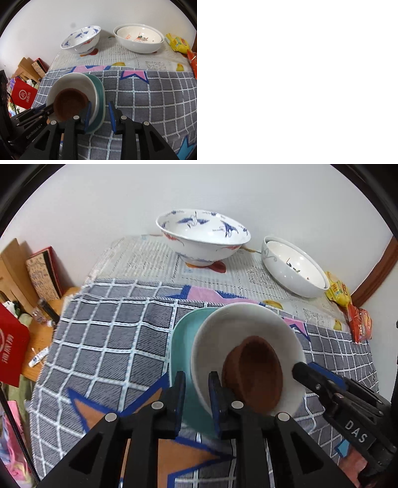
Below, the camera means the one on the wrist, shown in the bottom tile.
Check whether the distance from the camera to the blue-crane bowl seen at (x=202, y=234) exceeds 12 cm. Answer: Yes.
Check whether the distance from the camera to the grey checked cloth seen at (x=111, y=338) exceeds 40 cm. Answer: No.
Check whether the distance from the camera to pixel (x=216, y=394) exceeds 3.6 cm. Answer: Yes.
Check whether the distance from the camera to the white bowl seen at (x=223, y=333) exceeds 30 cm. Answer: No.
Check whether the distance from the camera to the teal plate seen at (x=181, y=343) exceeds 7.2 cm. Answer: Yes.
